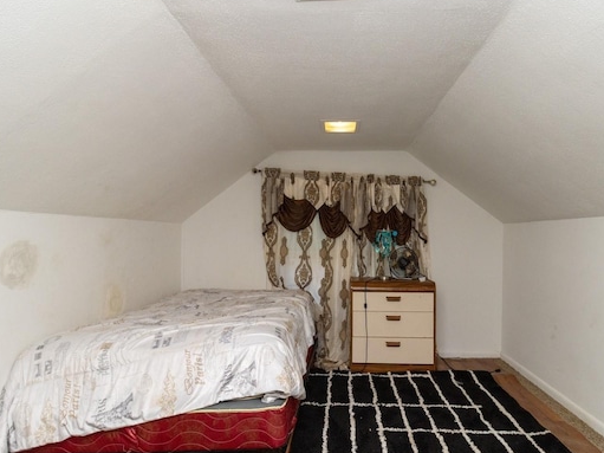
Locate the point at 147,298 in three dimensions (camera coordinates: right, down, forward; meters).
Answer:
(-1.24, 0.59, 3.18)

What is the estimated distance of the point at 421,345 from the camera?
10.4 ft

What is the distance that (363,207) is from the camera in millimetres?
3634

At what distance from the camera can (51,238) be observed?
217 centimetres

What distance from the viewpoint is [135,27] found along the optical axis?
1480mm

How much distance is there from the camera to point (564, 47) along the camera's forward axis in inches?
53.7

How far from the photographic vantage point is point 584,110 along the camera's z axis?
1541mm

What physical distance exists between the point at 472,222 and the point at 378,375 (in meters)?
1.74

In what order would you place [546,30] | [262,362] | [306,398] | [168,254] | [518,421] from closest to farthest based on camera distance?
[546,30] → [262,362] → [518,421] → [306,398] → [168,254]

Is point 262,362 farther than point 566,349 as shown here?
No

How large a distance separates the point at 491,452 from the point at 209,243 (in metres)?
2.95

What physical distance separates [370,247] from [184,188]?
1.74 m

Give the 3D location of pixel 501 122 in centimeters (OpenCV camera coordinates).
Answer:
(111, -57, 207)

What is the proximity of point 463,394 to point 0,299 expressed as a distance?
109 inches

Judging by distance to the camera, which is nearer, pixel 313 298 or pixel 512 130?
pixel 512 130

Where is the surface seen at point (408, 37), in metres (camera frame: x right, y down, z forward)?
(0.47, -0.82, 1.68)

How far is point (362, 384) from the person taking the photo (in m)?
2.88

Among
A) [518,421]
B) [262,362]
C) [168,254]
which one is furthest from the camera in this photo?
[168,254]

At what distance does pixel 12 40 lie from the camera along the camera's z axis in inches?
48.7

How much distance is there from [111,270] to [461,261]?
9.85 ft

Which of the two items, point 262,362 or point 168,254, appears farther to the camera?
point 168,254

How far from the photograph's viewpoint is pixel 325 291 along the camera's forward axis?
12.0ft

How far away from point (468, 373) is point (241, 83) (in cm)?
276
